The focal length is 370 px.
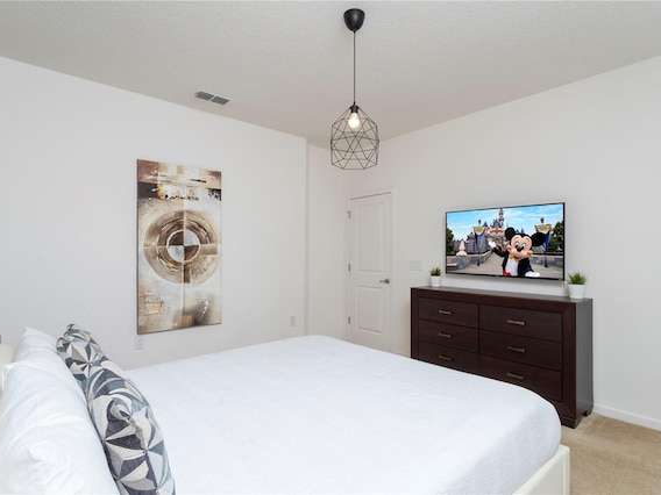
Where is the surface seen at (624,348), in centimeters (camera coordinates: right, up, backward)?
(222, -76, -278)

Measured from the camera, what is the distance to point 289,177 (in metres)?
4.46

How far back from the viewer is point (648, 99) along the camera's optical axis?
2.68 m

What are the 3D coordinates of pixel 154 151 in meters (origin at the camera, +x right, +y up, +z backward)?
(-1.62, 0.88, -3.44)

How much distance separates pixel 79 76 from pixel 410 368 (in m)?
3.32

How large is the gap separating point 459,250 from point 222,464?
10.5 ft

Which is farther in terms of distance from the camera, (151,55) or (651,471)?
(151,55)

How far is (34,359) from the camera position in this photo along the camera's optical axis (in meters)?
1.27

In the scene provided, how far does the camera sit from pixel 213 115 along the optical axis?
12.5ft

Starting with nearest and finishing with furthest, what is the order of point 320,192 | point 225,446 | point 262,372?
point 225,446 < point 262,372 < point 320,192

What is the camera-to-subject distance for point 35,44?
255cm

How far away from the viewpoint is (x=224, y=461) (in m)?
1.13

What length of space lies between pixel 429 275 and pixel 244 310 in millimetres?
2047

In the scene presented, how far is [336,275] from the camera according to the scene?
203 inches

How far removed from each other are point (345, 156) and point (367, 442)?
3927 millimetres

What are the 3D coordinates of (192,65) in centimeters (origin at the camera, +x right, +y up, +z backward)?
(-104, 137, -281)

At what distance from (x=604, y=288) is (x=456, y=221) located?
4.53 ft

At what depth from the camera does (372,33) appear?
2.36 m

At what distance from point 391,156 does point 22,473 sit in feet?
14.3

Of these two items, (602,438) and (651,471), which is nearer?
(651,471)

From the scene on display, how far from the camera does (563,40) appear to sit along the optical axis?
2422 millimetres

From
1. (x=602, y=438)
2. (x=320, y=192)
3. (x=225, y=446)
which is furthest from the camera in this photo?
(x=320, y=192)

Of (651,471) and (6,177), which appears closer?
(651,471)
